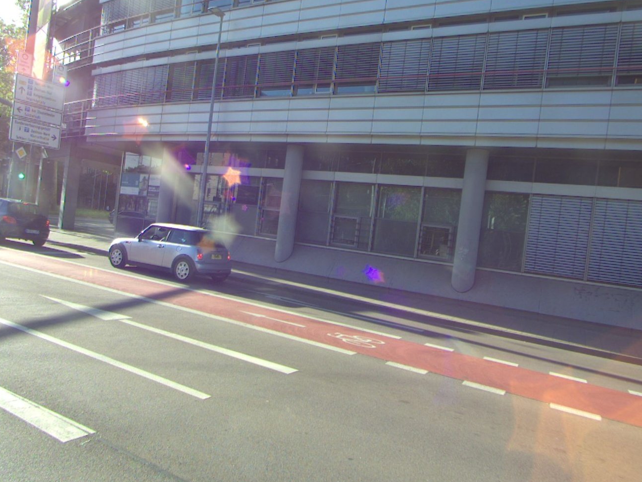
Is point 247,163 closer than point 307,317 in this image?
No

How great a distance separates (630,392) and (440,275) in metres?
7.48

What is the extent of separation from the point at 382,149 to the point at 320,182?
2.53 metres

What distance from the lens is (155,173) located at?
22342mm

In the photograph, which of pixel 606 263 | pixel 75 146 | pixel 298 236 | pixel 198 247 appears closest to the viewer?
pixel 198 247

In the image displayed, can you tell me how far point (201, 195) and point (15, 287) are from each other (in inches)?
452

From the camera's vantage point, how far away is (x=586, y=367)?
29.1 feet

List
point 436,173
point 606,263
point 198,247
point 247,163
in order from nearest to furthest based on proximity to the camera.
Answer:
1. point 198,247
2. point 606,263
3. point 436,173
4. point 247,163

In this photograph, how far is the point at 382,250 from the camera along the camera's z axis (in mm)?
16110

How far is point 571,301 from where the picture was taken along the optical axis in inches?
523

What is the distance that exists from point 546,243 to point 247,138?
9978 millimetres

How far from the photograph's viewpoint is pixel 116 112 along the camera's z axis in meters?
20.6

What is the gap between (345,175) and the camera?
1647 cm

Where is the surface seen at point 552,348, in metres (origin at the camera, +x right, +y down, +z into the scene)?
(4.71, 2.12, 10.45)

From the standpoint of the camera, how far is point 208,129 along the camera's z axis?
17.2 metres

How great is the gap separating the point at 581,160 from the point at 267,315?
389 inches

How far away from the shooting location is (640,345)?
1140cm

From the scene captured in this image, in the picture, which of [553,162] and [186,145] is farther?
[186,145]

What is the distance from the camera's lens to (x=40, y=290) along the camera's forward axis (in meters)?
8.30

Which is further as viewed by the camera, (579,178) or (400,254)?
(400,254)

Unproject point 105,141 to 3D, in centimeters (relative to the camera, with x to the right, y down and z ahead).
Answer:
(-968, -428, 2117)

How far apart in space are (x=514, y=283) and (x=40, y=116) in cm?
2060

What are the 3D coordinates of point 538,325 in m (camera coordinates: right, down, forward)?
(5.25, 1.98, 12.40)
